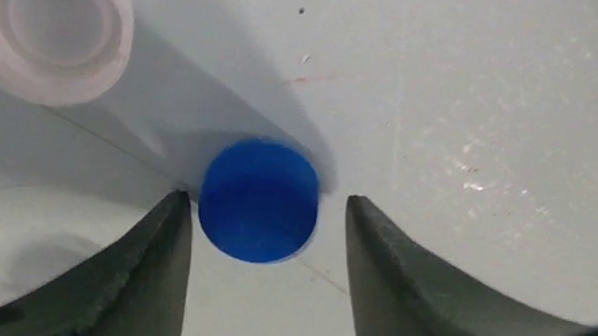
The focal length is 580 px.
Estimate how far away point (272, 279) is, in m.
0.17
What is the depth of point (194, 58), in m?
0.13
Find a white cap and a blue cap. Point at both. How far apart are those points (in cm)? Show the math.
White cap: pixel (48, 11), depth ≈ 11.8 cm
Blue cap: pixel (261, 178), depth ≈ 13.7 cm
Offset across the image ≈ 5.6 cm
Depth offset = 13.7 − 11.8 = 1.9 cm
Distance = √(offset across the image² + depth offset²) = √(5.6² + 1.9²) = 5.9 cm
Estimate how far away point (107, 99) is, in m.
0.14
